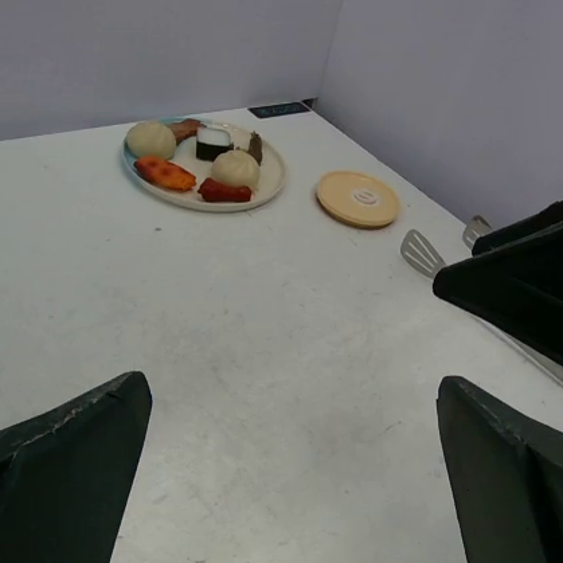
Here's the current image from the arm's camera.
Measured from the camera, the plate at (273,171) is 71.0 centimetres away.
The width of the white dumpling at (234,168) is 5.8 centimetres.
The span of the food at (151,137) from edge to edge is 5.7 centimetres.
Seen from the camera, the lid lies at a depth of 69.9 centimetres.
